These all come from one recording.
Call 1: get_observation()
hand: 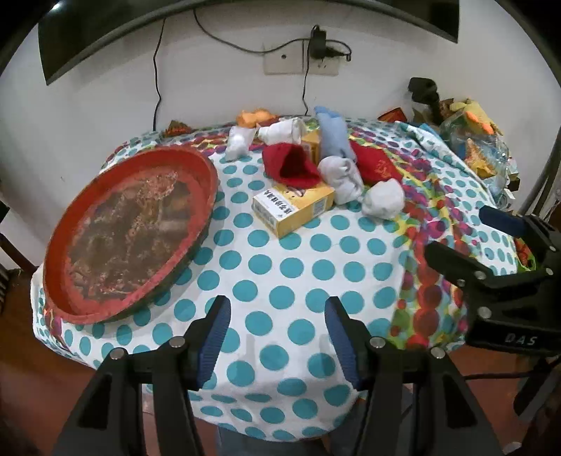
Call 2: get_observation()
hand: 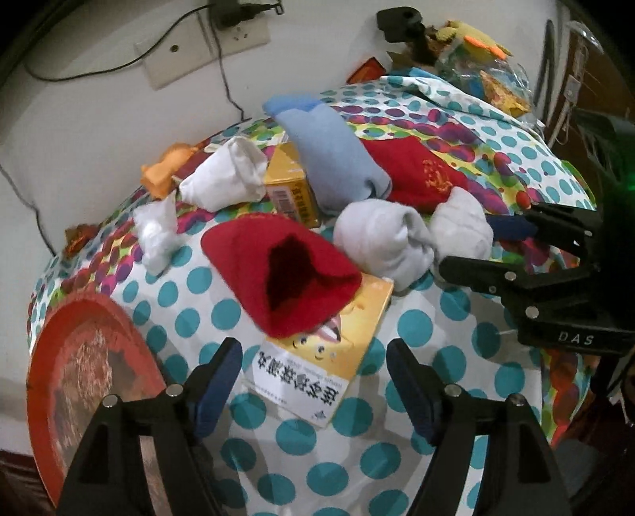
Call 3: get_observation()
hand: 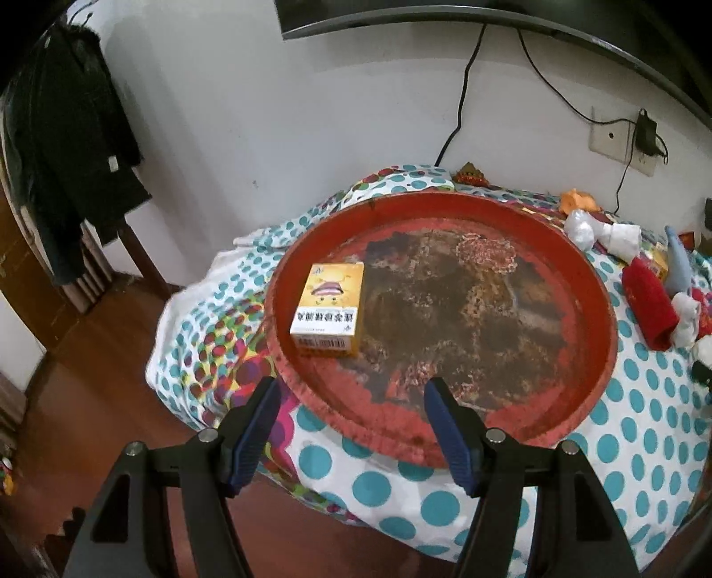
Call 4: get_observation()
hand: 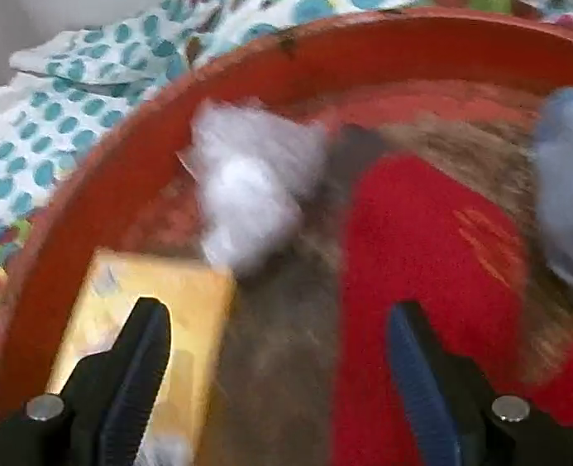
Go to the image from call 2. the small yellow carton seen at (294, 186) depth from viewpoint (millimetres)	154
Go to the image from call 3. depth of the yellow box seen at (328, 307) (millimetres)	217
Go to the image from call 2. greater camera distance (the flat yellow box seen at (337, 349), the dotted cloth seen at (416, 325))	dotted cloth
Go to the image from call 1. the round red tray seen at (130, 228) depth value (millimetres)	262
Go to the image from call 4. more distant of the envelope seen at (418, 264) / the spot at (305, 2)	spot at (305, 2)
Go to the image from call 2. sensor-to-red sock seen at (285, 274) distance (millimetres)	121
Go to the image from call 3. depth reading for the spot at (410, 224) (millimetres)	343
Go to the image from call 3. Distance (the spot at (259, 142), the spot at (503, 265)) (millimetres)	575
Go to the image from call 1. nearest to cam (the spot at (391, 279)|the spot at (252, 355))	spot at (252, 355)
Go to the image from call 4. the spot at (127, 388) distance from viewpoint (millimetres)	88
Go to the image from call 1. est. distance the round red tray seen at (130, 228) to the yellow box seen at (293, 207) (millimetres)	235
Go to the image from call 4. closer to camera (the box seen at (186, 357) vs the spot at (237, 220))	box seen at (186, 357)
